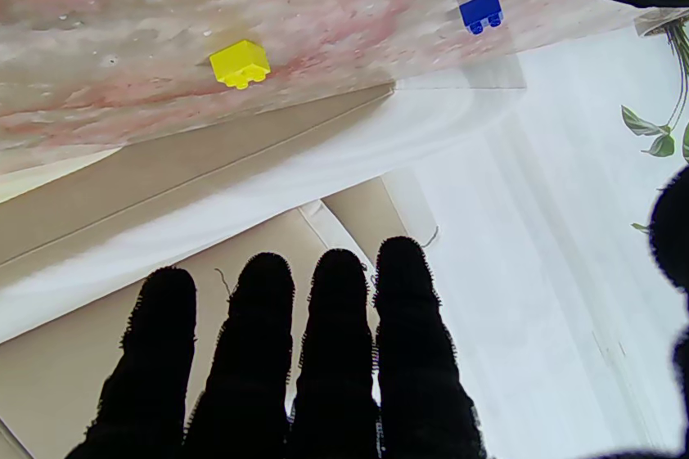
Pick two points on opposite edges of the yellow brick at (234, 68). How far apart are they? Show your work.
Physical size ~ 4.1 cm
Endpoints: (216, 77), (265, 54)
Size in pixels = sqrt((265 - 216)**2 + (77 - 54)**2) = 54 px
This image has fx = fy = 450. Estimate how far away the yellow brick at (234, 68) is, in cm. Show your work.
Distance = focal length * physical size / size in pixels = 450 * 4.1 / 54 = 34.2 cm
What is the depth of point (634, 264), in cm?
73.9
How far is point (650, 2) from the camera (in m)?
0.25
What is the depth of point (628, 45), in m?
0.79
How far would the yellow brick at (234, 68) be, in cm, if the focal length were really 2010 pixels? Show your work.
Distance = focal length * physical size / size in pixels = 2010 * 4.1 / 54 = 152.6 cm
